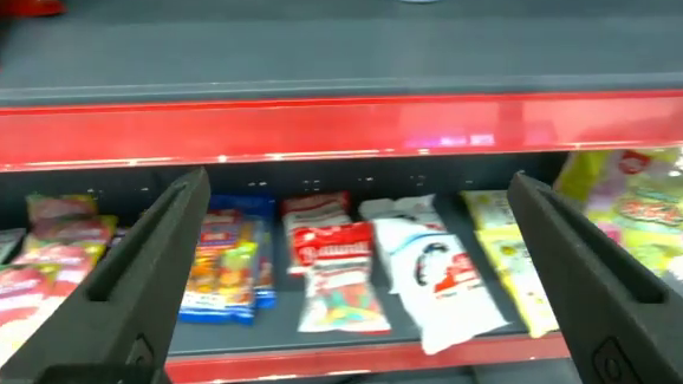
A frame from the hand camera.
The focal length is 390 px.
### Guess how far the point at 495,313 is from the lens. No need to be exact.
Around 55 cm

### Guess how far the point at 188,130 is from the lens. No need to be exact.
Around 24 cm

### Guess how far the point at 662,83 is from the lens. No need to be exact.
Around 27 cm

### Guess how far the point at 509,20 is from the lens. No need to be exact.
Around 35 cm

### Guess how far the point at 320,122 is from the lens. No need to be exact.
Around 25 cm

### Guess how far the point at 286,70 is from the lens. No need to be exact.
Around 27 cm

